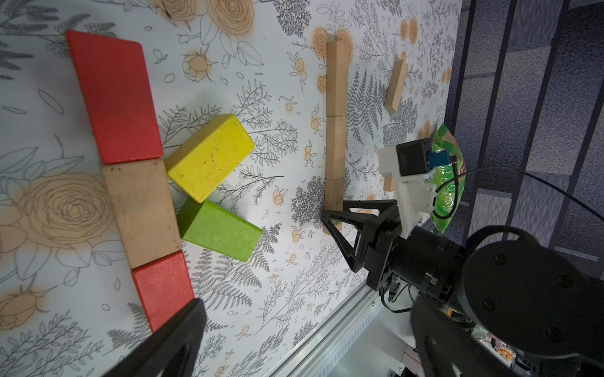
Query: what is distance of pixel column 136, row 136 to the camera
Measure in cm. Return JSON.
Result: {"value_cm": 11.8}
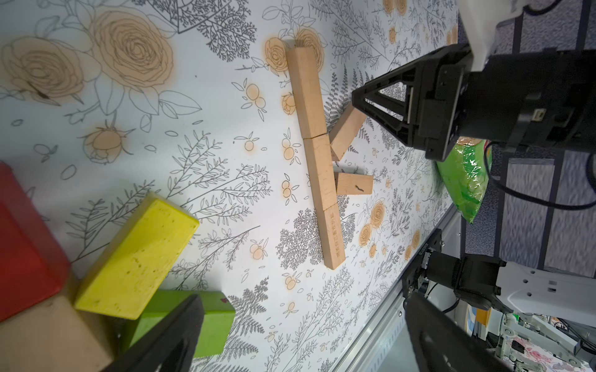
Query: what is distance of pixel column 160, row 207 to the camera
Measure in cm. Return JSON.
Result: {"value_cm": 11.8}
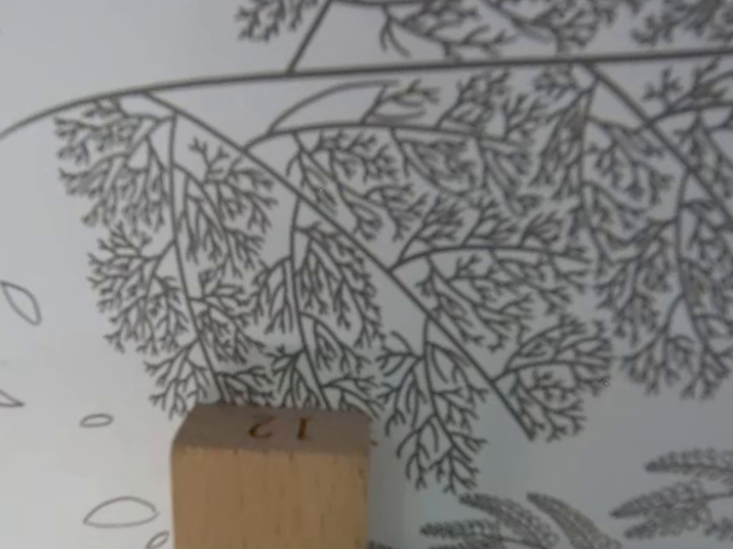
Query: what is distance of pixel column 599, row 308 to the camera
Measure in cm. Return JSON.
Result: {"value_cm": 9.3}
